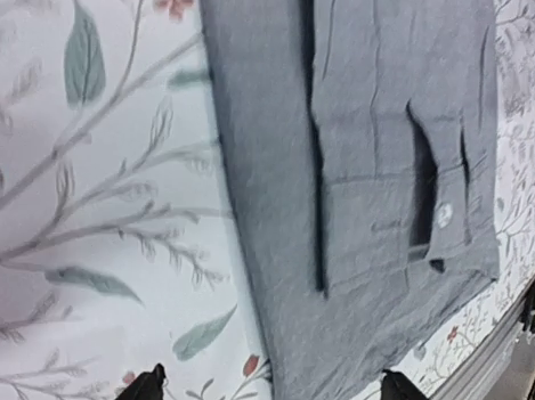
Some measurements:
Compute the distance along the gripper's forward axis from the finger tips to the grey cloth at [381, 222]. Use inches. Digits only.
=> 4.0
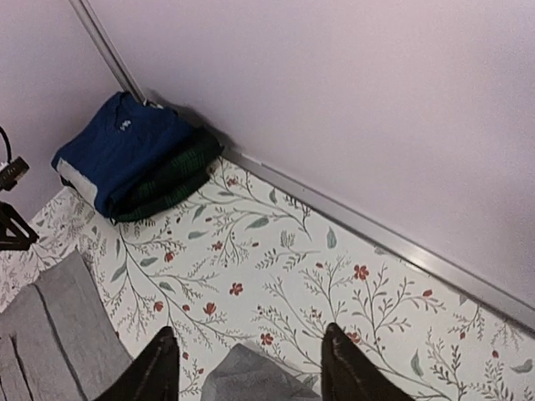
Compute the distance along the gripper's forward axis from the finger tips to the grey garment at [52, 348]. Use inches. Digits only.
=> 6.3
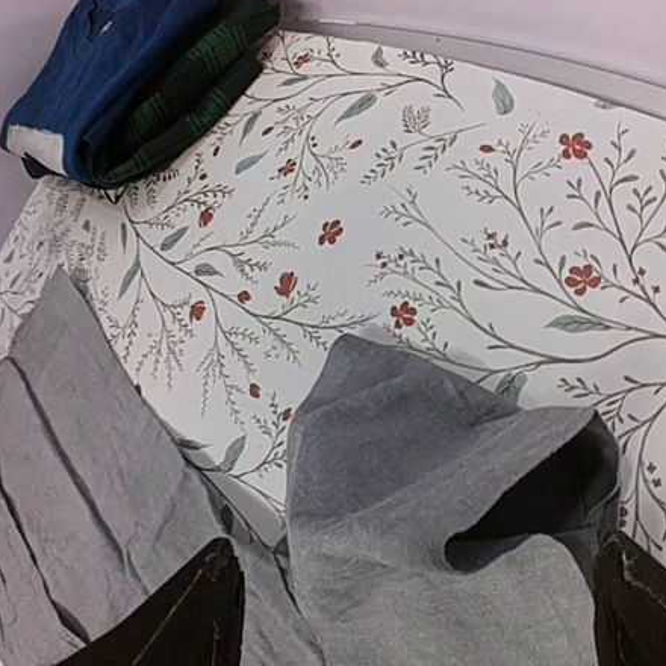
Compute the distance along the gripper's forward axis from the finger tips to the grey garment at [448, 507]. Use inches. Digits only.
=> 1.9
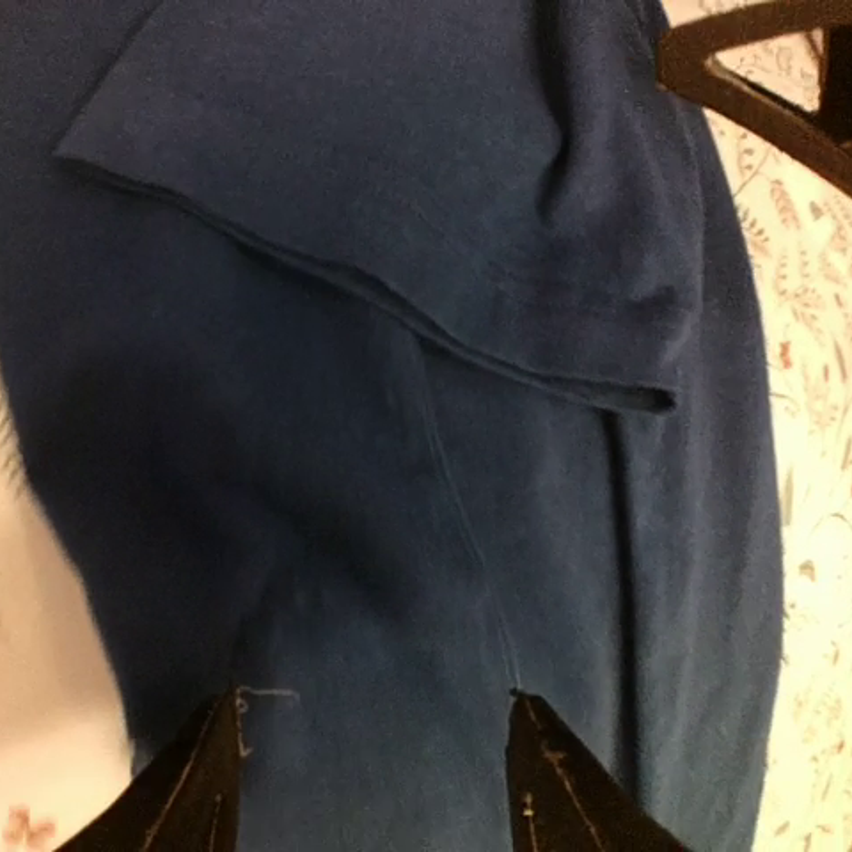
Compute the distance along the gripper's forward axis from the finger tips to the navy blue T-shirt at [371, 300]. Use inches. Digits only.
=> 2.4
